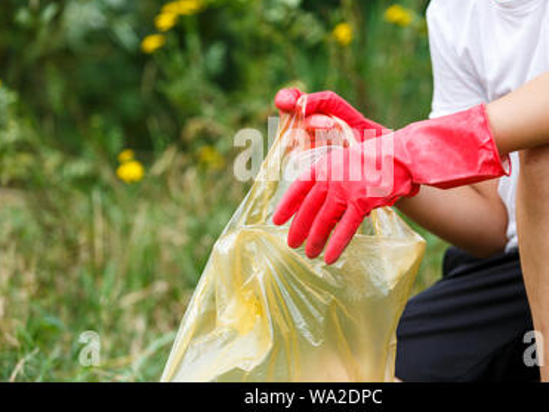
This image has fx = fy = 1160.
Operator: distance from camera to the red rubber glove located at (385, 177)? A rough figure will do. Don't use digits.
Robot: four feet
